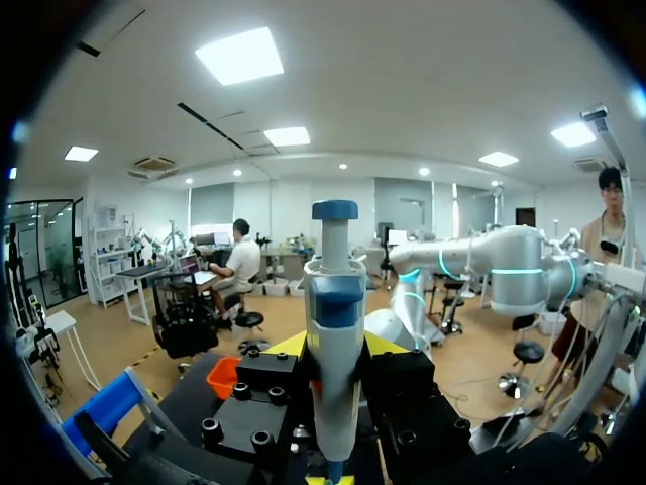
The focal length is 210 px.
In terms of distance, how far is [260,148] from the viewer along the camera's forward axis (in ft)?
10.513

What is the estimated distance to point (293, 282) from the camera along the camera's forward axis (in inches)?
154.60

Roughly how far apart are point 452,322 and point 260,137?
3.736m

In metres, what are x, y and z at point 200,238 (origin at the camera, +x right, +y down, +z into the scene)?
(-3.580, -0.356, 5.010)

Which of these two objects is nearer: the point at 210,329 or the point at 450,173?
the point at 210,329

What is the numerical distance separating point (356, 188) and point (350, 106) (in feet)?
10.503

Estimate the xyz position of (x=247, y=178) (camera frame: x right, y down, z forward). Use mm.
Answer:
(-2144, -1862, 4894)

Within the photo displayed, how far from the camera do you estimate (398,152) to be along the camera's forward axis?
351.9 centimetres

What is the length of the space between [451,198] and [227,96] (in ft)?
18.845

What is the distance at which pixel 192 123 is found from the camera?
1.863 meters

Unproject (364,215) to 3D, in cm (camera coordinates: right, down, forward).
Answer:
(80.3, -90.8, 527.4)

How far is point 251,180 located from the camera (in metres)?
5.125

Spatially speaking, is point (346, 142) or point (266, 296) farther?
point (266, 296)

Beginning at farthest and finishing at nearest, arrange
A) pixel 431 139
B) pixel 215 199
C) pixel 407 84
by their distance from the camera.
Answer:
pixel 215 199 > pixel 431 139 > pixel 407 84

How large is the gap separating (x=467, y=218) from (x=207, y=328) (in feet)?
20.831

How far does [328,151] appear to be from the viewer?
354.8 cm

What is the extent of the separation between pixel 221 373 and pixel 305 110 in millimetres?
2569

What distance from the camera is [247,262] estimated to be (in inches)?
94.13

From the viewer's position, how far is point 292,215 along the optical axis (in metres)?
5.200

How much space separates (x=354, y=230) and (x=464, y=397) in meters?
4.462

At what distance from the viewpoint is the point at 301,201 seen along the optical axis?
5162 mm

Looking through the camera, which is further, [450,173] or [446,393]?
[450,173]

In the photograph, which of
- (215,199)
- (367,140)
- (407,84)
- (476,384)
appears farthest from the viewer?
(215,199)
